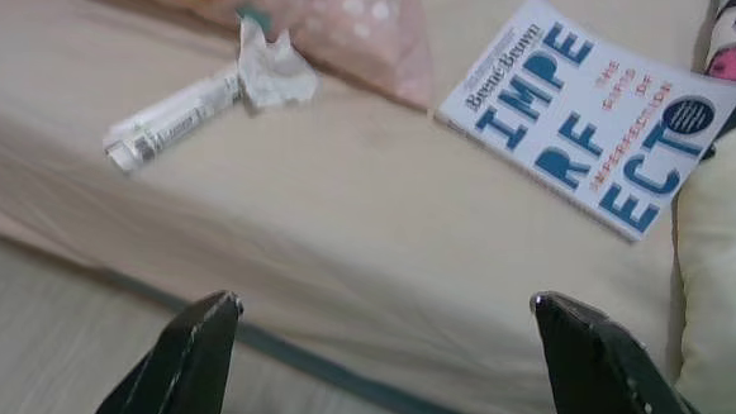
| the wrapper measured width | 3.7 centimeters |
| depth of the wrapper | 43.2 centimeters |
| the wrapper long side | 12.6 centimeters |
